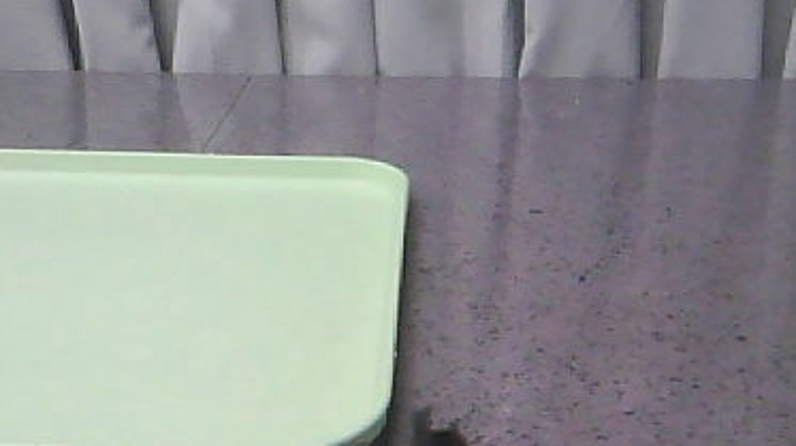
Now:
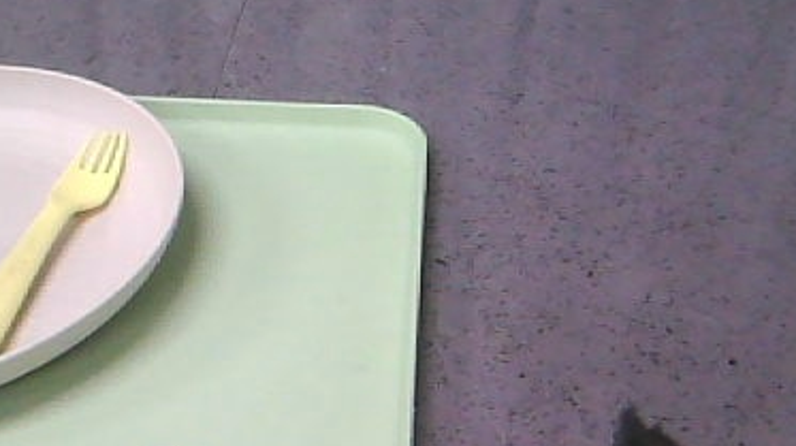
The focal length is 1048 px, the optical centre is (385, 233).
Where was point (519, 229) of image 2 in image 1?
[506, 249]
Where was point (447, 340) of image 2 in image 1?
[431, 324]
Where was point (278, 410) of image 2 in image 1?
[244, 370]
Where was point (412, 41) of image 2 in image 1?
[394, 133]
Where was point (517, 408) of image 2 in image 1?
[510, 373]
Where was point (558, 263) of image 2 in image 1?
[548, 272]
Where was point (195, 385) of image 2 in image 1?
[153, 351]
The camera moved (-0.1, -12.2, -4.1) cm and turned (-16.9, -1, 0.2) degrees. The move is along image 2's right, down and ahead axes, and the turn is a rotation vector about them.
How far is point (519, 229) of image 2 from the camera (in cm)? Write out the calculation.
Match in image 1: (506, 249)
Lens distortion: small
With the camera's turn undone = (506, 249) rotated by (16.9, 1, -0.2) degrees = (529, -69)
Disparity in y = -69 - 229 = -298 px
Pixels from centre = -69 - 233 = -302 px
Depth = (focal length * move down - pixels from centre * move ahead) / disparity = (1048 * (-12.2) - (-302) * (-4.1)) / (-298) = (-12785.6 - 1238.2) / (-298) = -14023.8 / (-298) = 47.1 cm
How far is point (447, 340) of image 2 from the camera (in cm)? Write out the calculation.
Match in image 1: (431, 324)
Lens distortion: small
With the camera's turn undone = (431, 324) rotated by (16.9, 1, -0.2) degrees = (450, 11)
Disparity in y = 11 - 340 = -329 px
Pixels from centre = 11 - 233 = -222 px
Depth = (focal length * move down - pixels from centre * move ahead) / disparity = (1048 * (-12.2) - (-222) * (-4.1)) / (-329) = (-12785.6 - 910.2) / (-329) = -13695.8 / (-329) = 41.6 cm
